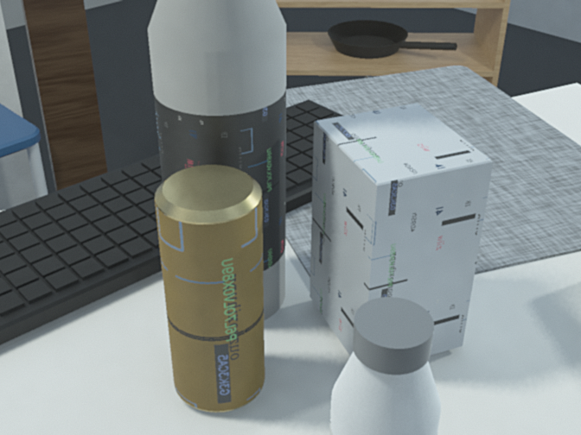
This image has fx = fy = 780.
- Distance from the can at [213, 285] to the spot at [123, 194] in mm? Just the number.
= 240
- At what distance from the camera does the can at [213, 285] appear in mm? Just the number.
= 383
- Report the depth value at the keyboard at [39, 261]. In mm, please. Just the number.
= 526
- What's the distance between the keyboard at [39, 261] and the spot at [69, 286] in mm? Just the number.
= 38
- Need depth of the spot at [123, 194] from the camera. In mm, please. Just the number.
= 599
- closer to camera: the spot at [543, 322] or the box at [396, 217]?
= box at [396, 217]
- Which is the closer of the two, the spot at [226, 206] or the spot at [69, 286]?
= spot at [226, 206]
